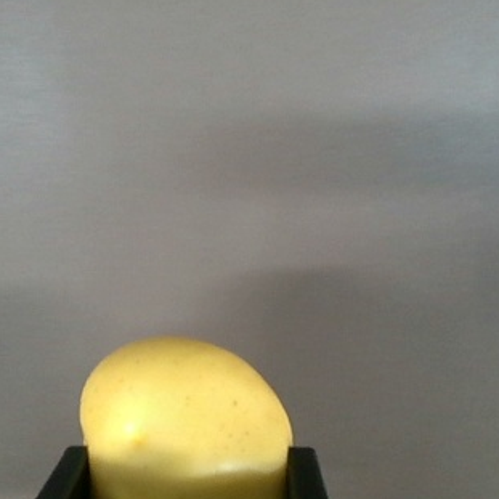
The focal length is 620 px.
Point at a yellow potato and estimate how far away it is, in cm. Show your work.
Pixel: (186, 432)
Endpoints: (93, 493), (284, 493)
Size in pixels = 284 - 93 = 191 px
Real size ~ 4.3 cm
Depth = focal length * real size / size in pixels = 620 * 4.3 / 191 = 14.0 cm
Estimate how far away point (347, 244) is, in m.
0.261
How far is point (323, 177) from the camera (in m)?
0.255
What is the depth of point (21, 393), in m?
0.263
